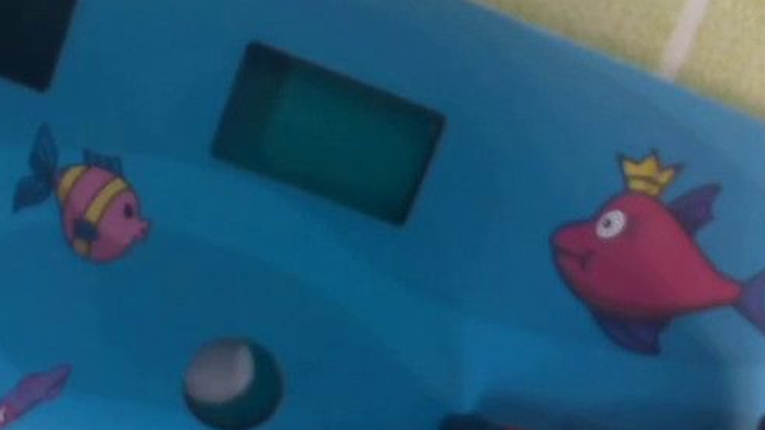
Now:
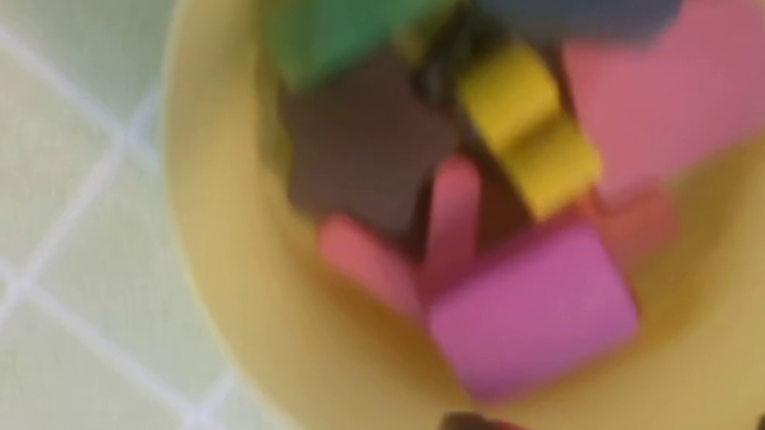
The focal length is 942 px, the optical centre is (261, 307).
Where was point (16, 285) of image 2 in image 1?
out of view
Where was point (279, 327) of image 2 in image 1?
out of view
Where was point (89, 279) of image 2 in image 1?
out of view
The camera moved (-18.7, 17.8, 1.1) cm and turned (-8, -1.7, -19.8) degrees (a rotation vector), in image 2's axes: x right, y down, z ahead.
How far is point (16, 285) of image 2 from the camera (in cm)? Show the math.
Match in image 1: out of view, so can't triangulate
Estimated depth ≈ 21.2 cm
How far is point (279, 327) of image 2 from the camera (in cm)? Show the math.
Match in image 1: out of view, so can't triangulate
Estimated depth ≈ 18.5 cm
